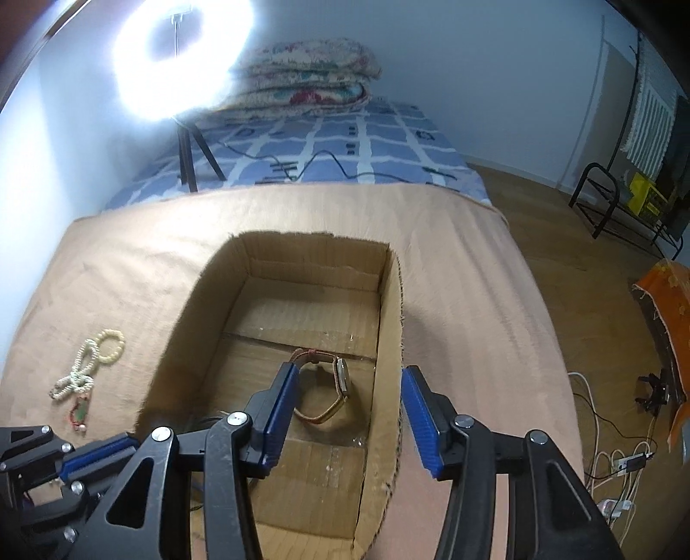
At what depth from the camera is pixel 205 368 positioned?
0.715 feet

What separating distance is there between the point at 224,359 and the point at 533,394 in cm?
31.5

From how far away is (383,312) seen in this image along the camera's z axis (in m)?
0.252

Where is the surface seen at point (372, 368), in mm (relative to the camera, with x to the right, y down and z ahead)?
(24, 62, 232)

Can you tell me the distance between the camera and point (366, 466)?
0.567 feet

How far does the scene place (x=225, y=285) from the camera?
0.820ft

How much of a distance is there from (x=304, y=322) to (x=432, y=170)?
0.468 meters

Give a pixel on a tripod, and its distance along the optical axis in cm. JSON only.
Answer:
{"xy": [185, 144], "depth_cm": 37.2}

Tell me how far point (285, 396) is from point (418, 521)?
0.565ft

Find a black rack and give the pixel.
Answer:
[621,207]

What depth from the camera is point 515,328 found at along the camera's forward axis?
263 millimetres

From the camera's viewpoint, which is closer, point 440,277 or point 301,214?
point 440,277

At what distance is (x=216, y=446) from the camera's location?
6.0 centimetres

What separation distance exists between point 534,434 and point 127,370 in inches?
13.70

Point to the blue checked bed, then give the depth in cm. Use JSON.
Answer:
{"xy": [345, 147], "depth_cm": 59.9}

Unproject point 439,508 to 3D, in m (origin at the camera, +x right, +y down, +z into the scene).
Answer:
(0.076, 0.170, 0.156)

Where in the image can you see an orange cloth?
[664, 293]

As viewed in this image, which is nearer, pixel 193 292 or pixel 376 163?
pixel 193 292

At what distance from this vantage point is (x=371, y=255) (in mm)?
257

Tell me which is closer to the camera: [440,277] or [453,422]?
[453,422]

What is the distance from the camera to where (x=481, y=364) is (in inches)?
9.31
